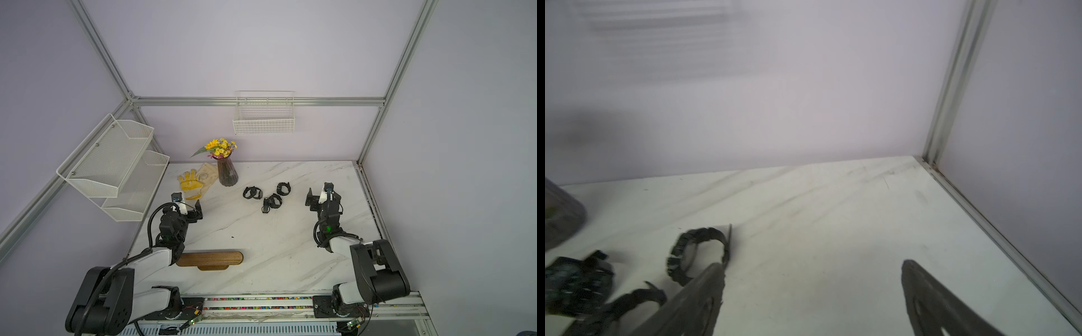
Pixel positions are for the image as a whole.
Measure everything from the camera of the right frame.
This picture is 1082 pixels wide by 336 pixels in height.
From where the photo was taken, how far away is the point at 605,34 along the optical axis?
1.105ft

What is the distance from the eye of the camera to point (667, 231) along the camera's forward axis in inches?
12.80

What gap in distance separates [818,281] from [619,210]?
1.342ft

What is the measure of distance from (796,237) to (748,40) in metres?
0.34

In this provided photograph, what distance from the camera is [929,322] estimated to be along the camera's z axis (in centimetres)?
7.8

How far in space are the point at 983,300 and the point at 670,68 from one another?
598mm

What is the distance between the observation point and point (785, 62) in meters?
0.37

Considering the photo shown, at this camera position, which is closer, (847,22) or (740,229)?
(740,229)

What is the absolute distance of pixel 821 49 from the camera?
0.37 m

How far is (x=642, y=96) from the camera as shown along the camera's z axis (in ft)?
1.27

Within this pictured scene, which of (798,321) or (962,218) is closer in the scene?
(798,321)

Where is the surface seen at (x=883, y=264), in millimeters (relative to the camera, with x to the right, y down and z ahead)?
(104, 131, 265)

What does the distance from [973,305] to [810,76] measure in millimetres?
411

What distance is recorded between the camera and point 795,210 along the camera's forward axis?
35.3cm

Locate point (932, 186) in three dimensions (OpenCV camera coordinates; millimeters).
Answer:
(253, 44, 389)

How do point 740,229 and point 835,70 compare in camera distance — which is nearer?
point 740,229

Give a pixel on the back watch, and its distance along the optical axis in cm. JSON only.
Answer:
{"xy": [699, 252], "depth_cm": 29.1}

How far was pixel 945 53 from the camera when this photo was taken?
1.254ft
